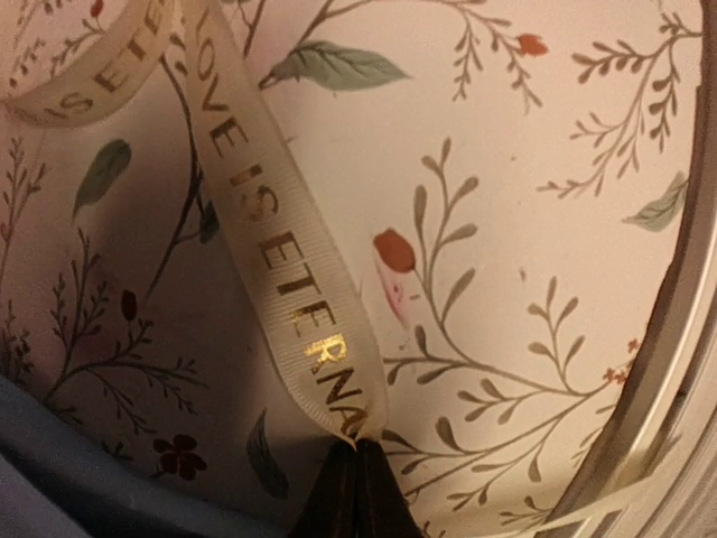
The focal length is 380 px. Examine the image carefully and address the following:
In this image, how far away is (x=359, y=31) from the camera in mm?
76

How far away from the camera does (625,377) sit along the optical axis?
89 millimetres

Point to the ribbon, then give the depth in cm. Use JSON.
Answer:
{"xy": [269, 263], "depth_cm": 8.5}

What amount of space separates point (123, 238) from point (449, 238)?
0.265ft

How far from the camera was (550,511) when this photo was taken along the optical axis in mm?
98

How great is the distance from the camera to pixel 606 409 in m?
0.09

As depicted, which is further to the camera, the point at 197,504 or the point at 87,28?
the point at 197,504

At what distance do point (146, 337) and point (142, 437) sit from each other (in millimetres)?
35

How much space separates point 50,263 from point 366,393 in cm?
9.8

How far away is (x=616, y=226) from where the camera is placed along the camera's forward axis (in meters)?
0.08

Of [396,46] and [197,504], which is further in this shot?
[197,504]

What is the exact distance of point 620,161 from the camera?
0.260ft

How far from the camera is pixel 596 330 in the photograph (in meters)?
0.09

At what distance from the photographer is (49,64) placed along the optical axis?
78mm

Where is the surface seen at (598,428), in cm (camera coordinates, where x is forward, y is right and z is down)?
(9.2, 7.3, 5.0)

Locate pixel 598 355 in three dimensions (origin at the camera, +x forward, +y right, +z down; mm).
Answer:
(88, 67, 25)

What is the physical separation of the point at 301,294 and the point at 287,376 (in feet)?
0.07

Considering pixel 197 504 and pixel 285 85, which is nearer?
pixel 285 85
